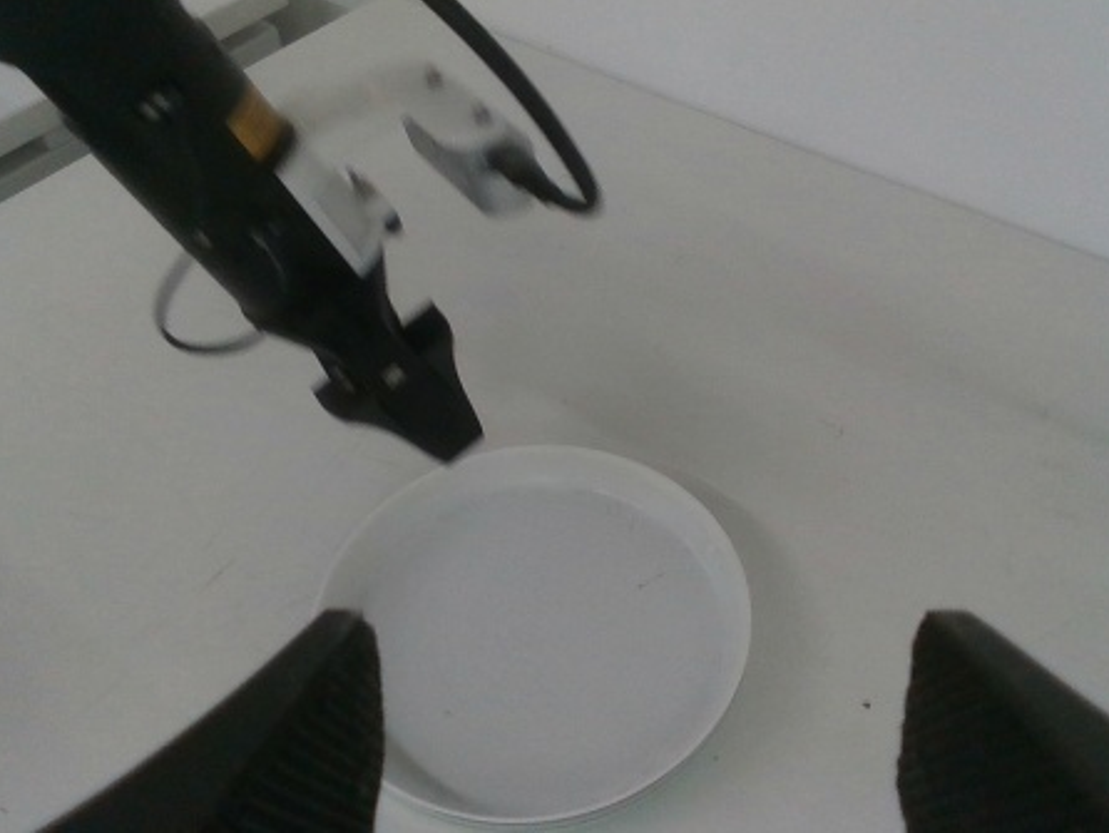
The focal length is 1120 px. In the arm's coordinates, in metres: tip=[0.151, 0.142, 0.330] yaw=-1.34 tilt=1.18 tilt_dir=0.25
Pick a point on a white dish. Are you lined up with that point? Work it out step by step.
White dish: at (540, 573)
Going straight down, the gripper lands: below the image
Error right in the image ≈ -0.046 m
Error up in the image ≈ 0.256 m
Image right, in the arm's axes = (cos(yaw), sin(yaw)) = (cos(-1.34), sin(-1.34)) = (0.229, -0.973)
Image up, in the arm's axes = (-sin(yaw), cos(yaw)) = (0.973, 0.229)
Move = error right × image right + error up × image up = -0.046 × (0.229, -0.973) + 0.256 × (0.973, 0.229) = (0.239, 0.103) m
Target = tip + move = (0.151, 0.142) + (0.239, 0.103) = (0.390, 0.245) m
Distance to move = √(0.239² + 0.103²) = 0.260 m
Lined up (within 0.02 m)? 0.260 ≥ 0.02, so no
